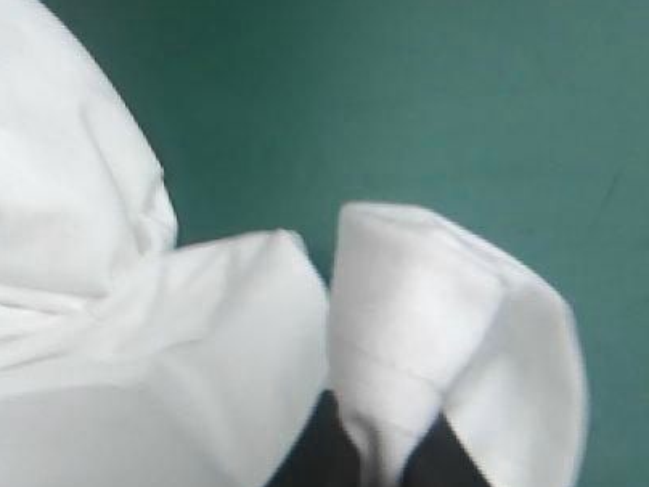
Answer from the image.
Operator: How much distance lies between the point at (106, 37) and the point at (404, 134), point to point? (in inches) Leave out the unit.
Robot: 5.1
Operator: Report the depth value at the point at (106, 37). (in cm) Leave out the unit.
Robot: 33.3
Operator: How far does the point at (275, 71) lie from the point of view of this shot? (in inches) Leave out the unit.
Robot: 12.7
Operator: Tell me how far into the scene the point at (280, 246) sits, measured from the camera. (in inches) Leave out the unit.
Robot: 12.4
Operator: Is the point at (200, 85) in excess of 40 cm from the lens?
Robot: no
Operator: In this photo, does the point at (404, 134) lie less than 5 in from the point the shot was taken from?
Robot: no
